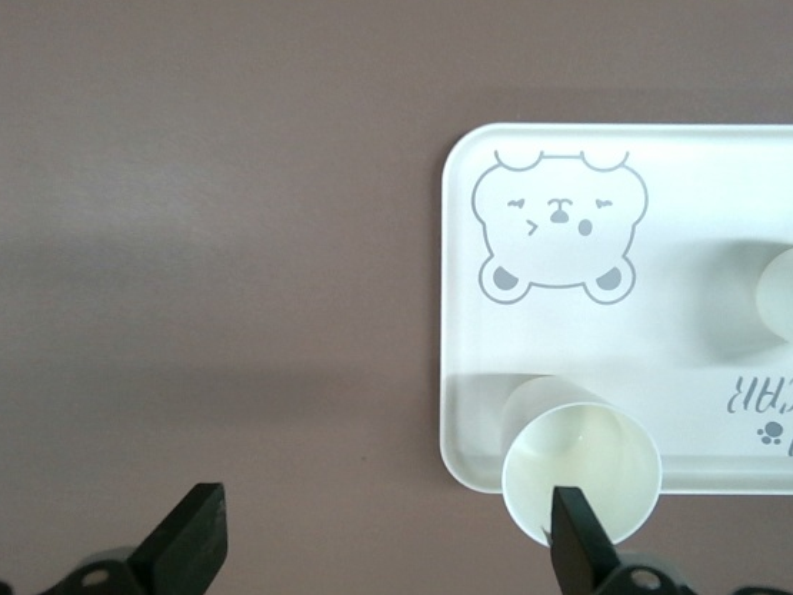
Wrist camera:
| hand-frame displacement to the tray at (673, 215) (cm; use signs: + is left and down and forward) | [-15.8, -10.2, +17.2] |
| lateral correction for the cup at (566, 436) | right |
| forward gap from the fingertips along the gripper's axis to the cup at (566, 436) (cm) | 18.0 |
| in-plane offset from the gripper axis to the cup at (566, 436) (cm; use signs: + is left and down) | [-10.0, +3.5] |
